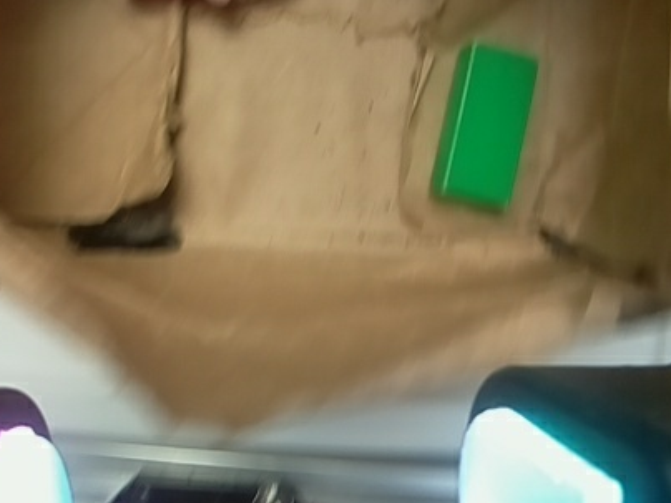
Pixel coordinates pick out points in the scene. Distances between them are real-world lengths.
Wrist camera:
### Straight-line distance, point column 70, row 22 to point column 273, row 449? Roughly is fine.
0.22 m.

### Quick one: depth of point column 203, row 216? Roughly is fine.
0.25 m.

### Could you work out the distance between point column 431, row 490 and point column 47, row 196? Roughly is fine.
0.23 m.

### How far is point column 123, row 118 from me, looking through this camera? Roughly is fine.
0.24 m.

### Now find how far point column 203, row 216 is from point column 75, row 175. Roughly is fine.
0.06 m.

